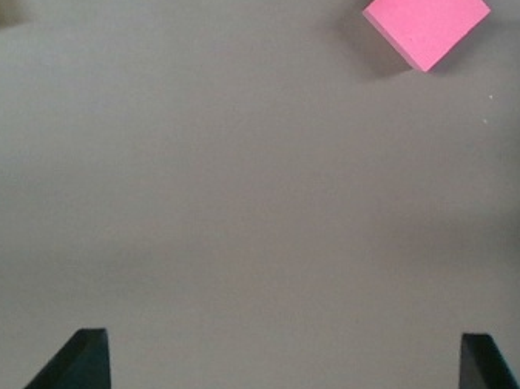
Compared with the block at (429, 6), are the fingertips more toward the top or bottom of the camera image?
bottom

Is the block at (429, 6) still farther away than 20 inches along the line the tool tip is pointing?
no

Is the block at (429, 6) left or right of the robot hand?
right

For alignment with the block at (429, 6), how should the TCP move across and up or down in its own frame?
3.2 inches to the right; 4.5 inches up

